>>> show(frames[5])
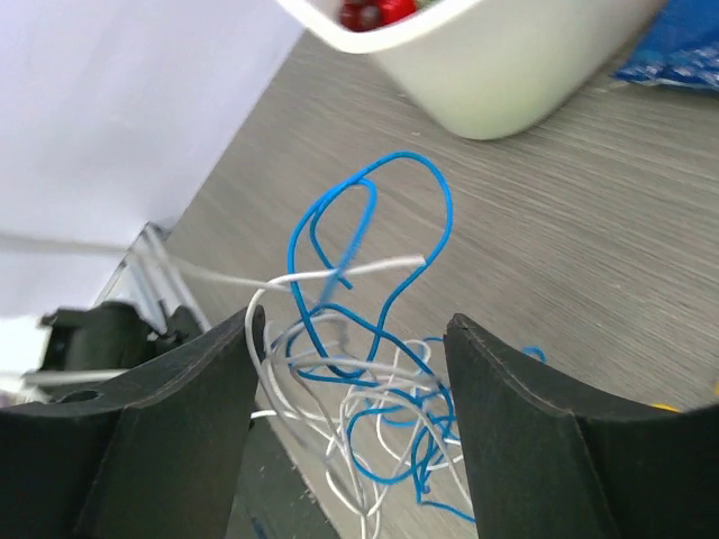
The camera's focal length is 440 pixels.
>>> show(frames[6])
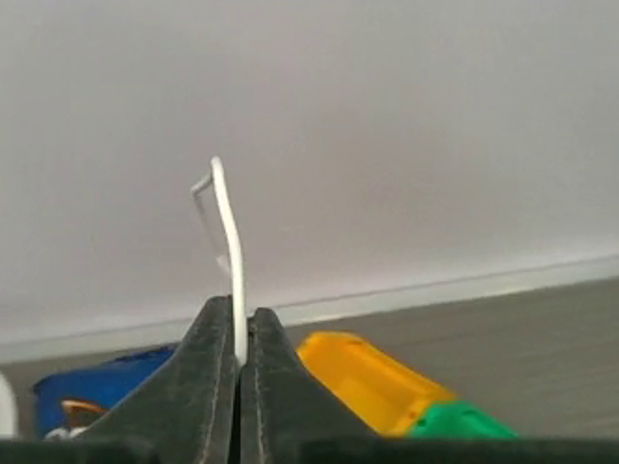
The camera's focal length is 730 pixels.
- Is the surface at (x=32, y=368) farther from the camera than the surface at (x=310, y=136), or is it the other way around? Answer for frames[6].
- the surface at (x=32, y=368)
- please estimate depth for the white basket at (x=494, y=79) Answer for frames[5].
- 270 mm
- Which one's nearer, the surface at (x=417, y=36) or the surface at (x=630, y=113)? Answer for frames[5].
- the surface at (x=417, y=36)
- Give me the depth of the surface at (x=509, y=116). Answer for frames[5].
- 305 mm
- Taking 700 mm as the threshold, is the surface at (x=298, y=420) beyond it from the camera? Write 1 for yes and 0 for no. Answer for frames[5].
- 0
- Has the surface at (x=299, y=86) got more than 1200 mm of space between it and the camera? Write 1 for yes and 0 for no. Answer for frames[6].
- 0
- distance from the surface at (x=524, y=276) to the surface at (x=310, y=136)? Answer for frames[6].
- 280 mm
